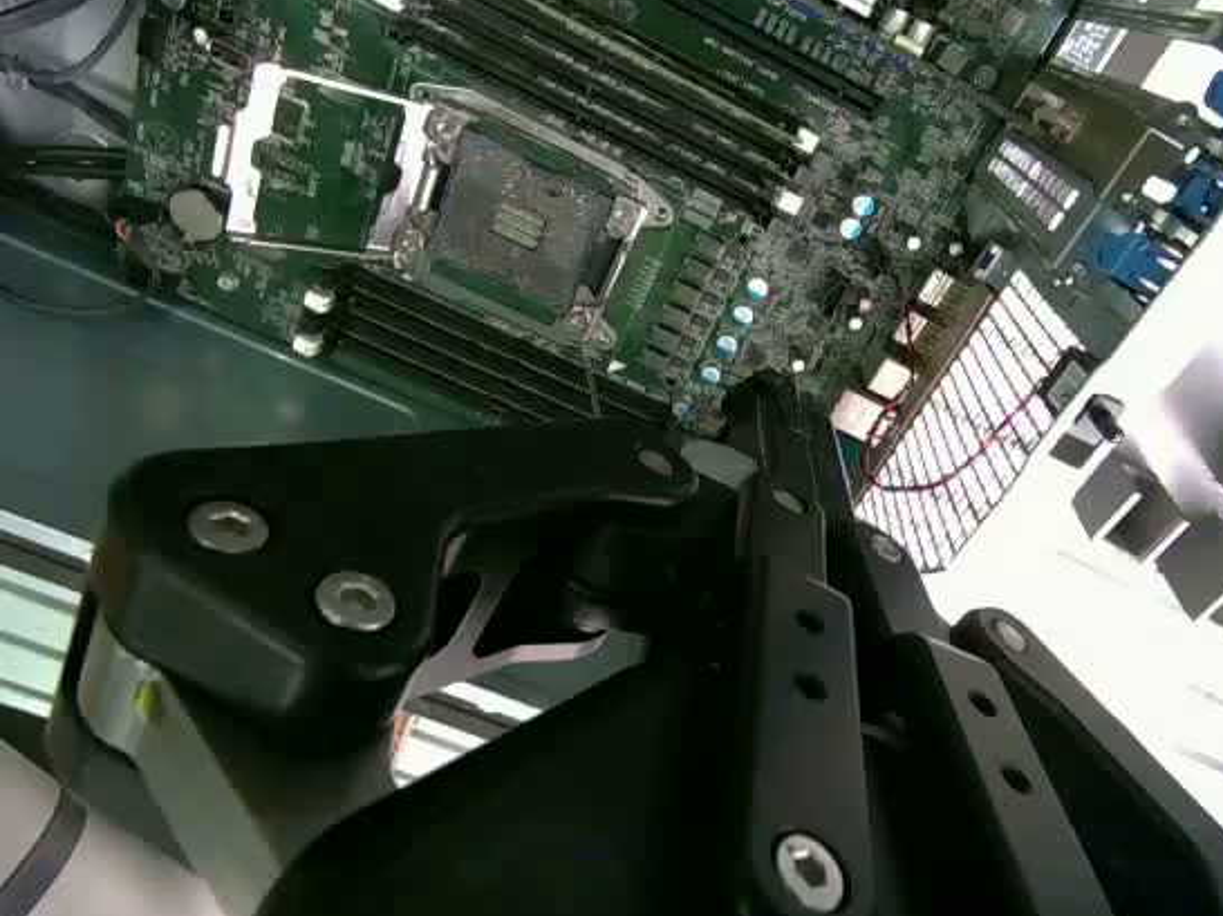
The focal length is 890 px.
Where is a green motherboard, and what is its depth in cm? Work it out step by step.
Position in the image: (516, 189)
Edge pixels: (133, 197), (962, 197)
Size in pixels = 962 - 133 = 829 px
Real size: about 31.6 cm
Distance = focal length * real size / size in pixels = 890 * 31.6 / 829 = 33.9 cm
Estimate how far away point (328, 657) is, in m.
0.069
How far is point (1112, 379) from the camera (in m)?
0.202
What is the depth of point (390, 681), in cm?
7.3
